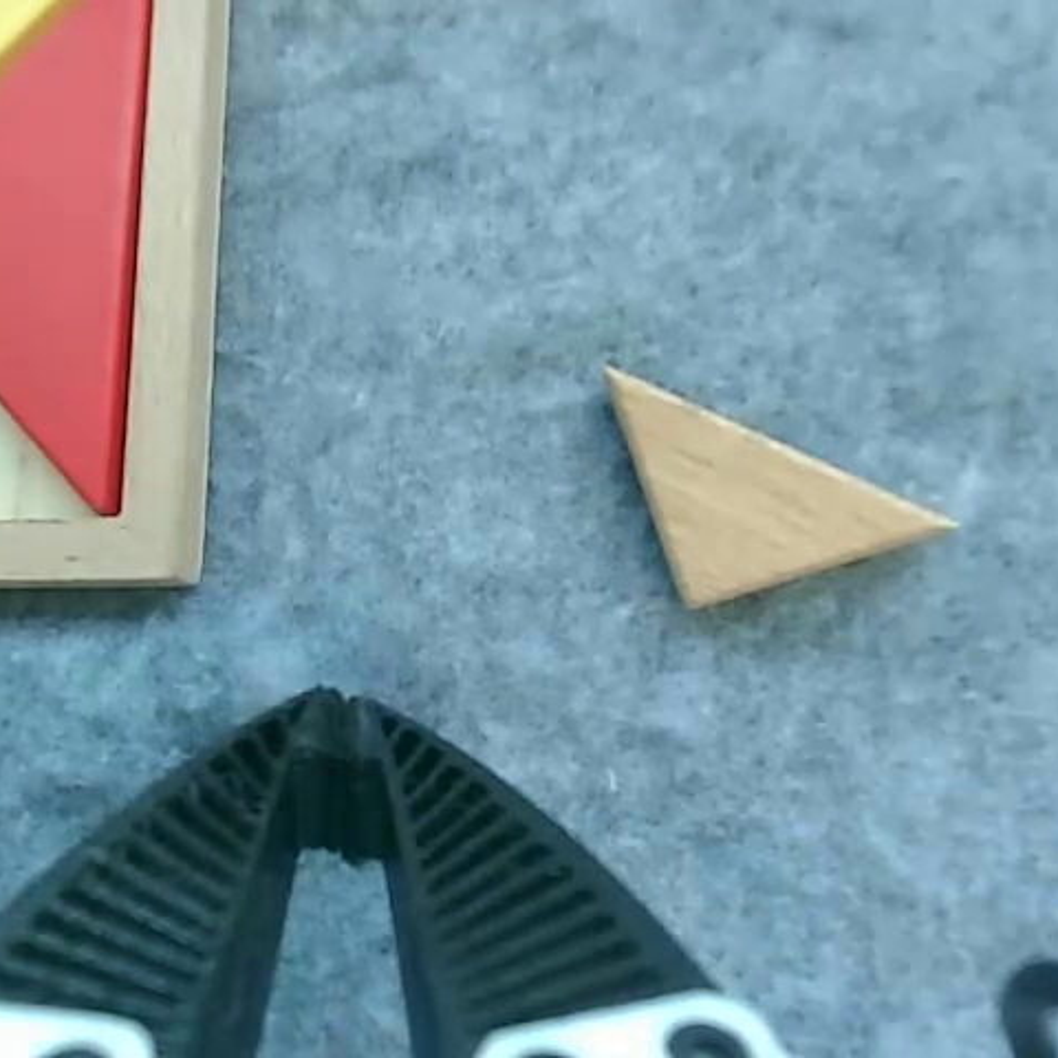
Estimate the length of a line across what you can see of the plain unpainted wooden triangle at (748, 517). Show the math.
Real size ≈ 2.2 cm
Edges: (710, 604), (782, 443)
Size in pixels = sqrt((782 - 710)^2 + (604 - 443)^2) = 176 px
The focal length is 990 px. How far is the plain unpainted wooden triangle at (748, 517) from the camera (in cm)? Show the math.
Distance = focal length * real size / size in pixels = 990 * 2.2 / 176 = 12.4 cm
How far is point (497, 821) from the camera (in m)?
0.10
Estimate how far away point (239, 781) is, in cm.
11.0
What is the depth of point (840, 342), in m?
0.14
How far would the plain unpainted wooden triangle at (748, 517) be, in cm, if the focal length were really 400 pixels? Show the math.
Distance = focal length * real size / size in pixels = 400 * 2.2 / 176 = 5.0 cm
